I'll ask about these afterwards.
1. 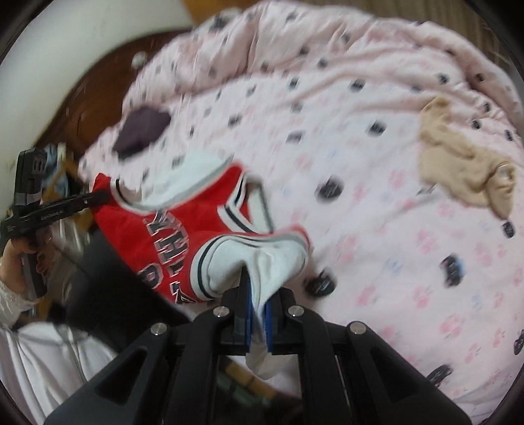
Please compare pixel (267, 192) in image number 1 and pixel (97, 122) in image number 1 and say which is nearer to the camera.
pixel (267, 192) in image number 1

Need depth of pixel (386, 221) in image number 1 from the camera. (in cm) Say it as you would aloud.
twenty centimetres

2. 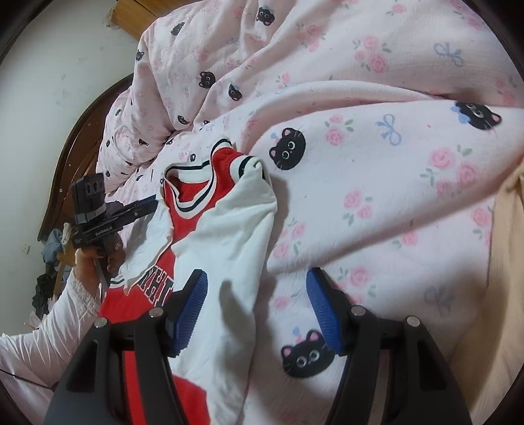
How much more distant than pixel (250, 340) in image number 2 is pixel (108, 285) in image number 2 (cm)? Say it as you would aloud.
eighteen centimetres

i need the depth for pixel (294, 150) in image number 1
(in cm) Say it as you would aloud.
thirty centimetres

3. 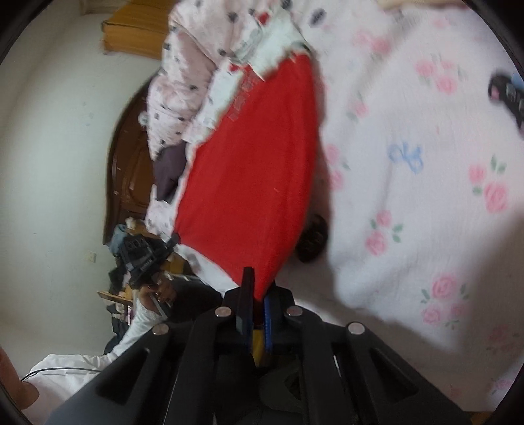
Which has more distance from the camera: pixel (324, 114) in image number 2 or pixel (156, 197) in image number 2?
pixel (156, 197) in image number 2

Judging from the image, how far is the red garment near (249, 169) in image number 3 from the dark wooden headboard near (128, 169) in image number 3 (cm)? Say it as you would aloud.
one hundred sixty-two centimetres

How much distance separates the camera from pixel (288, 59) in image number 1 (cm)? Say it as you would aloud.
forty-five centimetres

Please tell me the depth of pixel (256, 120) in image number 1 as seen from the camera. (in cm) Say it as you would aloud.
thirty-nine centimetres

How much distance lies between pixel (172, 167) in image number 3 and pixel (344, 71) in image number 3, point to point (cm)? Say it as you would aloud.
sixty-one centimetres

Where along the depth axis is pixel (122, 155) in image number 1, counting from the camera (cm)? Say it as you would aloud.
fifty-five centimetres

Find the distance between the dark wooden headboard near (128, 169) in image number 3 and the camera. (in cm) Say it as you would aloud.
one hundred thirty-seven centimetres

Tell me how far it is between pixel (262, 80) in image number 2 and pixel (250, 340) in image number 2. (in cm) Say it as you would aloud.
twenty-three centimetres

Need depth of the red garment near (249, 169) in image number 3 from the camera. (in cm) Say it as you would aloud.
nineteen centimetres

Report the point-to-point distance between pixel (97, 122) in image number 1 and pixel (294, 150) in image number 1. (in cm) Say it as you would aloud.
one hundred forty-nine centimetres

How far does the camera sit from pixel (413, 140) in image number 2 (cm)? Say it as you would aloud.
eight centimetres

